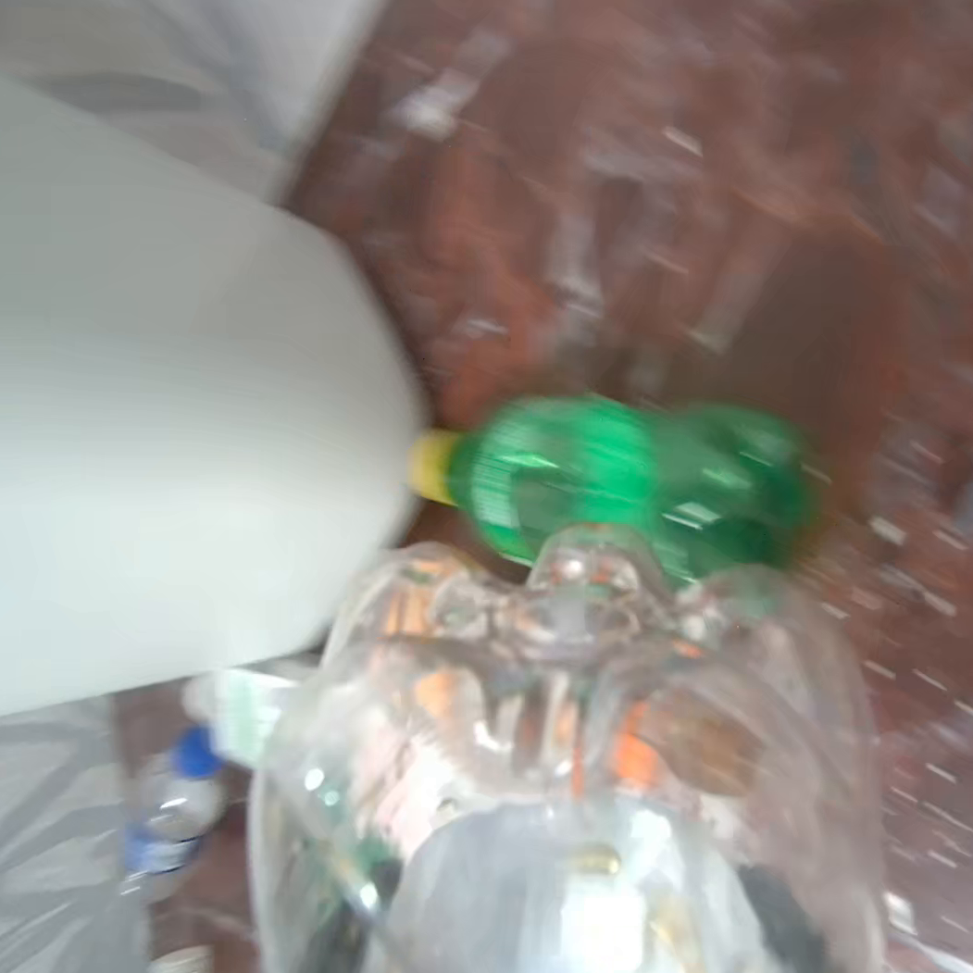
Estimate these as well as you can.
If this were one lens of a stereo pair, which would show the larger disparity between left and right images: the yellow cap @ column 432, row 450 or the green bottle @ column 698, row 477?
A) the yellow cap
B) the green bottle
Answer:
B) the green bottle
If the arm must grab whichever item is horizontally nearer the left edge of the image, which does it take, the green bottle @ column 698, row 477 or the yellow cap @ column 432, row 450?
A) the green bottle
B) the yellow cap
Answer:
B) the yellow cap
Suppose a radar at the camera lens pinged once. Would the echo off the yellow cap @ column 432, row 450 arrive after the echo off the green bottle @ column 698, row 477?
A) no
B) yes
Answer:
B) yes
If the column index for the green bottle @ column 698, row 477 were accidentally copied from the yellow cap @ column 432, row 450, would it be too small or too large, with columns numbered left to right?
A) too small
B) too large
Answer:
A) too small
